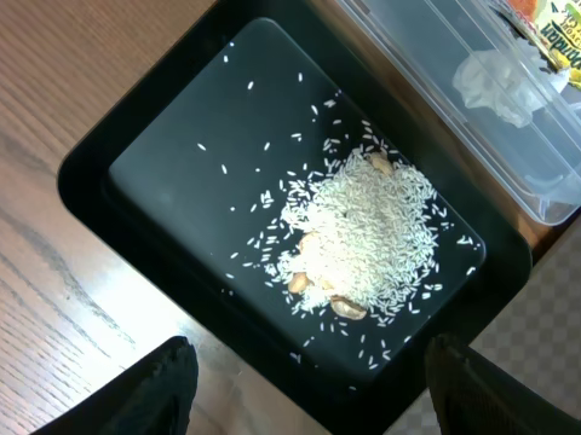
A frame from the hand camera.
**Question:** Must the end effector translate rightward to align with the white tissue?
a: No
b: Yes
**Answer:** b

**Question:** In which lateral direction, left or right, does the black tray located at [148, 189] sit relative to the gripper?
a: right
b: left
**Answer:** b

**Question:** Along the line the hand is pointing, how far ahead of the fingertips does the black tray lie?
a: 1906 mm
b: 869 mm
c: 396 mm
d: 181 mm
**Answer:** d

